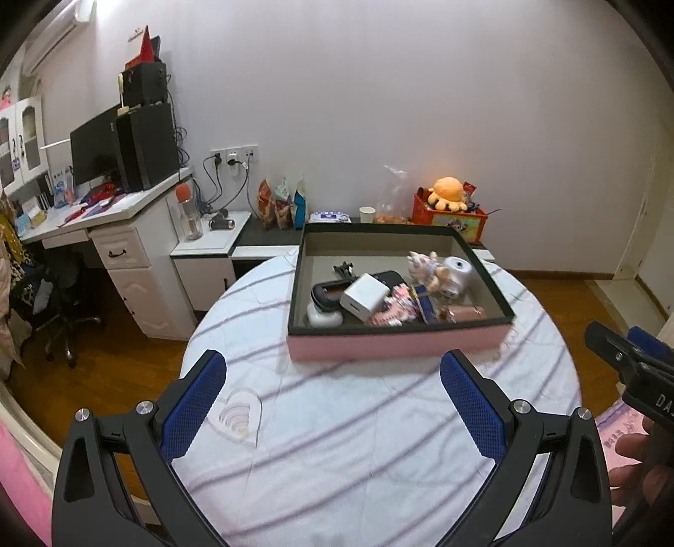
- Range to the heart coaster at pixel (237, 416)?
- 23 centimeters
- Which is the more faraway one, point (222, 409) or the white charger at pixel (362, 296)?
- the white charger at pixel (362, 296)
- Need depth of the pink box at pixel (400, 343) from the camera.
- 27 centimeters
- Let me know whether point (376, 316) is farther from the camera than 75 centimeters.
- no
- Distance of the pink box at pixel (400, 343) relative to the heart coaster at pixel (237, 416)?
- 19 centimeters
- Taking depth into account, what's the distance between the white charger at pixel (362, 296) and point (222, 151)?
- 115 centimeters
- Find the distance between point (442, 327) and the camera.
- 26 centimeters
